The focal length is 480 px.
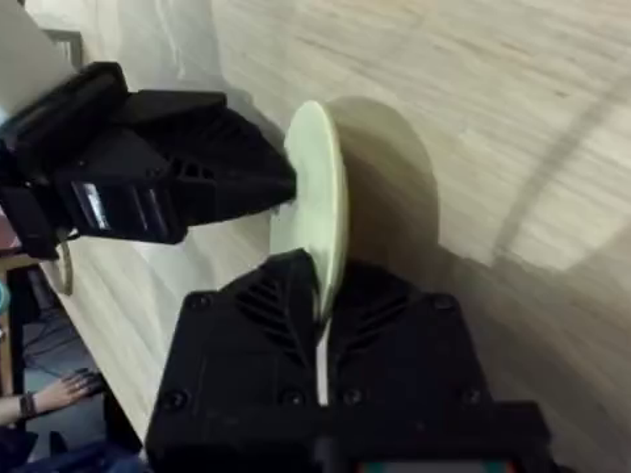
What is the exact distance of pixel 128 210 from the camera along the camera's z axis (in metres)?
0.213

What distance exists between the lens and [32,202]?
210mm

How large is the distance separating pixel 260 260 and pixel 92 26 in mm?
278

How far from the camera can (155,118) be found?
0.239 meters

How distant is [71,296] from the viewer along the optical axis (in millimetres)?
620

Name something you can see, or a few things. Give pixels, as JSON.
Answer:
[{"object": "plate", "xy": [318, 197]}]

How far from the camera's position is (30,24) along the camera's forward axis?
0.234 metres

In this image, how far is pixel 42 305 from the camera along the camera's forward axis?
298.0cm

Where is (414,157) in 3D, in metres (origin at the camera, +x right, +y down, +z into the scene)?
(0.042, -0.033, 0.201)

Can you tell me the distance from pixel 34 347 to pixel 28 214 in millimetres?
3098

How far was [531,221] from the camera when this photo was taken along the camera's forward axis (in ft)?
0.560

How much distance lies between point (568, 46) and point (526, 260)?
73 mm

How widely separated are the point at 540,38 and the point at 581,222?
6.2 cm

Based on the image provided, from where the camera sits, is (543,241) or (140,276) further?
(140,276)

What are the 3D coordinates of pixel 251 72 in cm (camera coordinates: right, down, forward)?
(-3.6, -9.2, 26.8)

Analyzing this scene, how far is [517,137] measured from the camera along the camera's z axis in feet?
0.553

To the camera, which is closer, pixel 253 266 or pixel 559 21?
pixel 559 21

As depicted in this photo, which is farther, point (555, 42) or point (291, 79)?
point (291, 79)
